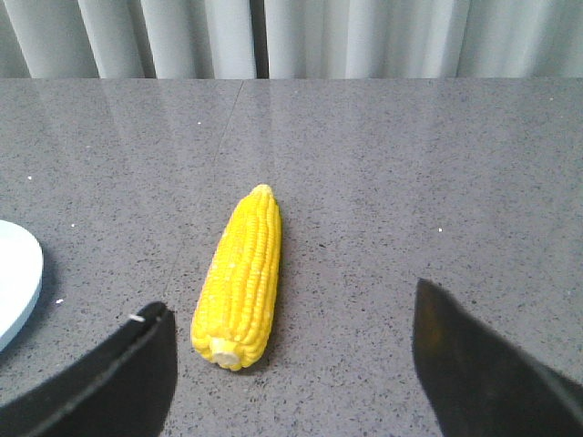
In the left-right direction, the plate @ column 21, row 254 is displaced from the claw by 22.4 cm left.
Measured left/right from the fingertips, the corn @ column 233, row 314 sits 3.8 cm left.
The axial distance from the jaws to the corn is 13.8 cm.
Projected onto the approach axis, the distance from the fingertips to the plate comes to 23.4 cm.
